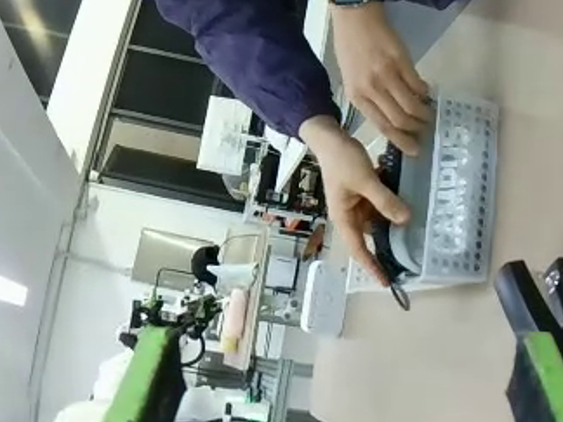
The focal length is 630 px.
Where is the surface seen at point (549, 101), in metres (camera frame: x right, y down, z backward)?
(0.246, -0.097, -0.533)

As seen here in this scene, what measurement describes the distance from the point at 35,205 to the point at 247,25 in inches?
182.98

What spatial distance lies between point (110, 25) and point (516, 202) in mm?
6068

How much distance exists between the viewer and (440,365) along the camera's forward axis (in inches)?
26.75

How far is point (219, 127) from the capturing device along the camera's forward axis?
18.133 ft

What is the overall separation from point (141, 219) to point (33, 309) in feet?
5.166

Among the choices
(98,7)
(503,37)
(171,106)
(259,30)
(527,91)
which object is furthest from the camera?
(171,106)

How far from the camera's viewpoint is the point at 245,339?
2.552 meters

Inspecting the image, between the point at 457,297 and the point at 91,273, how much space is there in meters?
5.779

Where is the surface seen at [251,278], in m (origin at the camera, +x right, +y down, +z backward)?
(-0.124, 0.276, -2.540)

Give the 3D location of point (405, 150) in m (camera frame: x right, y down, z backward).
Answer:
(0.128, -0.062, -0.639)

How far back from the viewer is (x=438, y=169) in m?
0.611

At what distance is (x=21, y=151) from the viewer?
4465 millimetres

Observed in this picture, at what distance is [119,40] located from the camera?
19.875 ft

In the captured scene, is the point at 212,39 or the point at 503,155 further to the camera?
the point at 212,39

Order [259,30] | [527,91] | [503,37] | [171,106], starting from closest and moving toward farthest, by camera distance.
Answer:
[527,91] < [503,37] < [259,30] < [171,106]

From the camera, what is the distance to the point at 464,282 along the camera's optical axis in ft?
2.114

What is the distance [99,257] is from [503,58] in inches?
231.69

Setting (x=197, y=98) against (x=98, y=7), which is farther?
(x=197, y=98)

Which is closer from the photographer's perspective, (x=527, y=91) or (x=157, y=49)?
(x=527, y=91)

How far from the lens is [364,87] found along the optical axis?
2.035 feet

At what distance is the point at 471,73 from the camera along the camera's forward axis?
0.729m

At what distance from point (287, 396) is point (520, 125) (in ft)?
7.660
